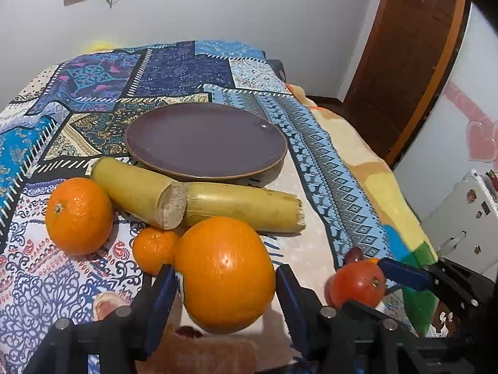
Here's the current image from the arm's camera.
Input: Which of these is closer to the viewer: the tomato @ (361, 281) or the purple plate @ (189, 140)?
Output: the tomato
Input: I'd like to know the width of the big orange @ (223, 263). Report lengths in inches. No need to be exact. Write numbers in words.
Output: two inches
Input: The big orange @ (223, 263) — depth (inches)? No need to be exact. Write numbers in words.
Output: four inches
